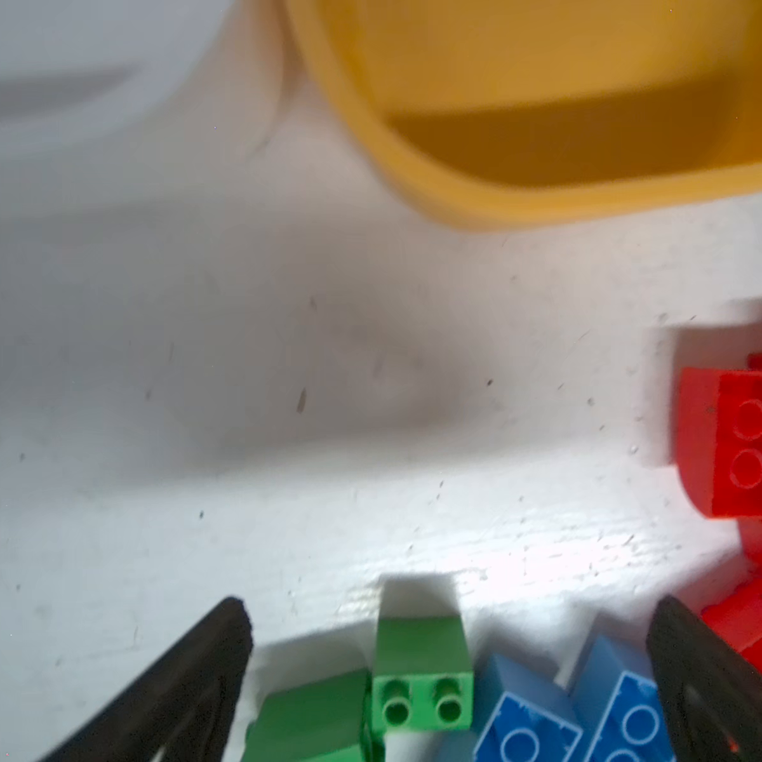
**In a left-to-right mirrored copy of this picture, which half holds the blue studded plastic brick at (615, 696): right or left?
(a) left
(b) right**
a

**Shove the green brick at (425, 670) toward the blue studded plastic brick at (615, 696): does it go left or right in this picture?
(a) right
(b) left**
a

